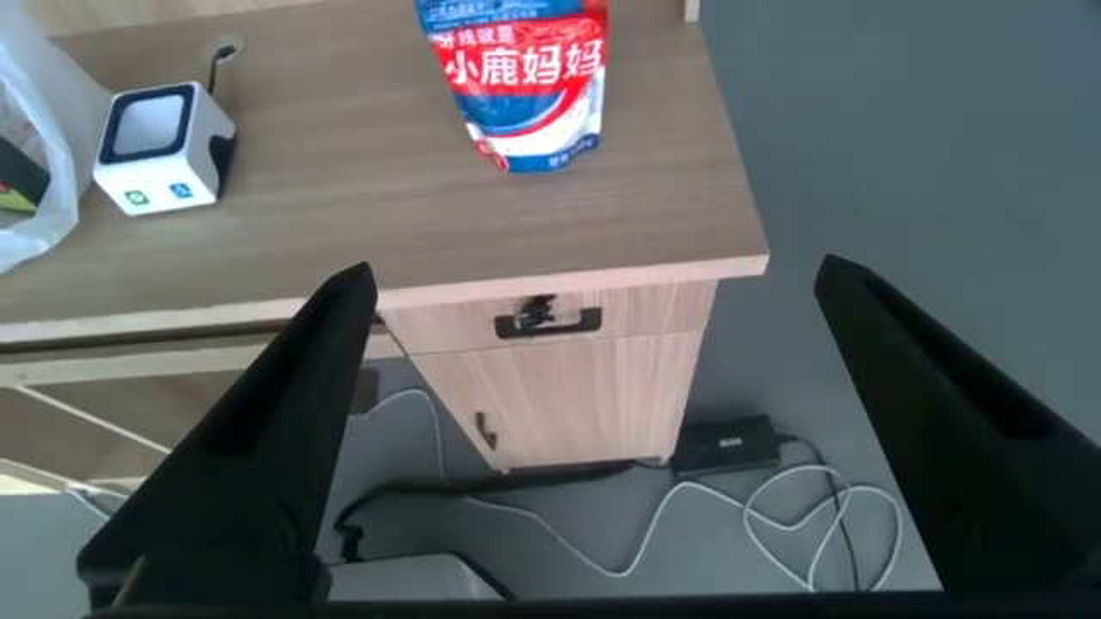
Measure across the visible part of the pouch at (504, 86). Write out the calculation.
Physical size ≈ 13.5 cm
Edges: (449, 86), (604, 86)
Apparent size = 604 − 449 = 155 px
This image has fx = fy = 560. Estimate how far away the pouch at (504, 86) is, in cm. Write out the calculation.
Distance from the camera = focal length × physical size ÷ apparent size = 560 × 13.5 ÷ 155 = 48.8 cm
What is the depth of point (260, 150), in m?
0.602
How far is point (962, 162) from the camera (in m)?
1.458
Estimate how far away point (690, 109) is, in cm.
56.6
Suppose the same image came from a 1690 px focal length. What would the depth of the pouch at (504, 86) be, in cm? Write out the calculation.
Distance from the camera = focal length × physical size ÷ apparent size = 1690 × 13.5 ÷ 155 = 147.2 cm
